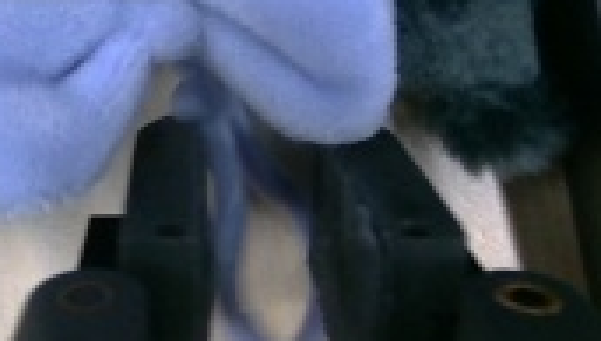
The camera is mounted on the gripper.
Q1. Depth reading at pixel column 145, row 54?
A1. 3.1 inches

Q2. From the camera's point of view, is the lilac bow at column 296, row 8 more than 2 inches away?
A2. yes

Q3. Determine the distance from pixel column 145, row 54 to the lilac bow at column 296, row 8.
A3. 0.7 inches

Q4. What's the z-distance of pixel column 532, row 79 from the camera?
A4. 4.0 inches

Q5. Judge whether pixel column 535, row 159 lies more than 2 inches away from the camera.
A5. yes

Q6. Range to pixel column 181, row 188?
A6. 3.2 inches

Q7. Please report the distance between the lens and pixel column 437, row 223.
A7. 3.1 inches

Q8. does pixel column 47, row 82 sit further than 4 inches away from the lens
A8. no

